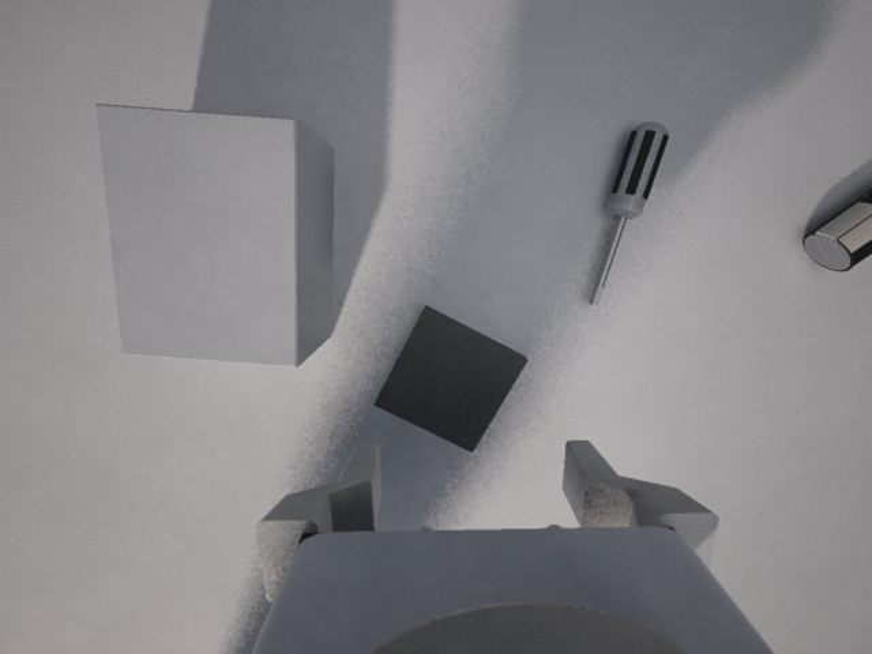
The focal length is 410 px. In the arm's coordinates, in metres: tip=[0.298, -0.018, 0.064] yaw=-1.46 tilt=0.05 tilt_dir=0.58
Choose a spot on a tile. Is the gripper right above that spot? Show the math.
Tile: pixel (450, 379)
Spot straight below the gripper: (462, 390)
Offset right in the image ~ -0.006 m
Offset up in the image ~ 0.007 m
Image right, in the arm's axes = (cos(yaw), sin(yaw)) = (cos(-1.46), sin(-1.46)) = (0.111, -0.994)
Image up, in the arm's axes = (-sin(yaw), cos(yaw)) = (0.994, 0.111)
Move = offset right * image right + offset up * image up = -0.006 * (0.111, -0.994) + 0.007 * (0.994, 0.111) = (0.006, 0.007) m
New position = tip + move = (0.298, -0.018) + (0.006, 0.007) = (0.304, -0.011) m
Distance to move = sqrt(0.006**2 + 0.007**2) = 0.009 m
Lined up (within 0.02 m)? 0.009 < 0.02, so yes
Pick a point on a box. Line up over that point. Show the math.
Box: pixel (218, 235)
Spot straight below the gripper: (462, 390)
Offset right in the image ~ -0.103 m
Offset up in the image ~ 0.091 m
Image right, in the arm's axes = (cos(yaw), sin(yaw)) = (cos(-1.46), sin(-1.46)) = (0.111, -0.994)
Image up, in the arm's axes = (-sin(yaw), cos(yaw)) = (0.994, 0.111)
Move = offset right * image right + offset up * image up = -0.103 * (0.111, -0.994) + 0.091 * (0.994, 0.111) = (0.079, 0.112) m
New position = tip + move = (0.298, -0.018) + (0.079, 0.112) = (0.377, 0.094) m
Distance to move = sqrt(0.079**2 + 0.112**2) = 0.137 m
Already lined up (within 0.02 m)? 0.137 >= 0.02, so no
